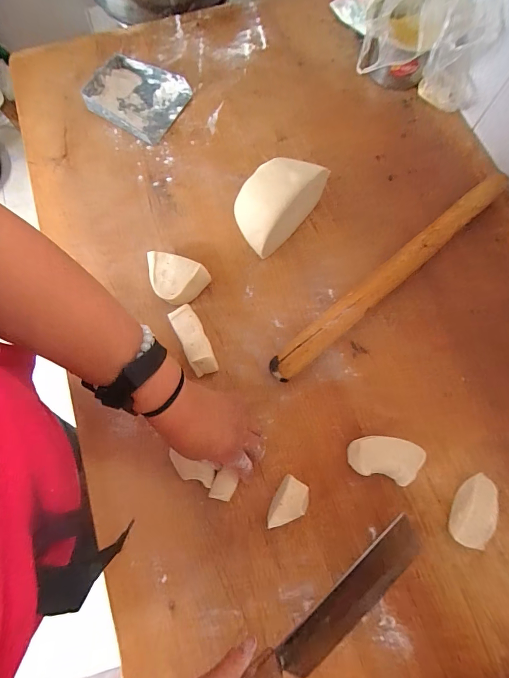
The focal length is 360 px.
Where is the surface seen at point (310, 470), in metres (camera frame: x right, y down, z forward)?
(0.073, 0.170, 0.467)

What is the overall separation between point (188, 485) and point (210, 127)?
59.6cm

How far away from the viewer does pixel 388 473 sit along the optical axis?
1.440ft

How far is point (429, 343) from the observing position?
1.713 ft

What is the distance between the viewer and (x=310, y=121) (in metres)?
0.63

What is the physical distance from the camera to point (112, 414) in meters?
0.48

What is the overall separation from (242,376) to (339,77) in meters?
0.59

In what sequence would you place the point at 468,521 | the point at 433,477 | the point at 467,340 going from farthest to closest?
the point at 467,340 > the point at 433,477 > the point at 468,521

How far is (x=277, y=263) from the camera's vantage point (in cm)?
55.1

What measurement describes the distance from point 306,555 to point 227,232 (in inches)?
18.10

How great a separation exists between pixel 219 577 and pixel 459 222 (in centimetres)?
59.7

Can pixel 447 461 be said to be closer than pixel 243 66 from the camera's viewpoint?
Yes

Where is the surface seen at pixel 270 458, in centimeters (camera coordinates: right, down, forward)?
(2.0, 15.6, 46.9)

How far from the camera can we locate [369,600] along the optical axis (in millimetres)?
388

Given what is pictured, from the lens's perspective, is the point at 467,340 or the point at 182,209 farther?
the point at 182,209

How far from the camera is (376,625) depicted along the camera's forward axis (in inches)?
16.70

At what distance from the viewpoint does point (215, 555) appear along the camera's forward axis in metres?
0.44

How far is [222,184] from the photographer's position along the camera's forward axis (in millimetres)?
586

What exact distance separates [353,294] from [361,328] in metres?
0.05

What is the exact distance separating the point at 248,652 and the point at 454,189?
678 millimetres

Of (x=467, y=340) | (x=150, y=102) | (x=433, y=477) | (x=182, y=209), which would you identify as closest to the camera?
(x=433, y=477)

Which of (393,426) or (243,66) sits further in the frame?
(243,66)

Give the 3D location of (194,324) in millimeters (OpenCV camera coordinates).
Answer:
(-83, -20, 486)
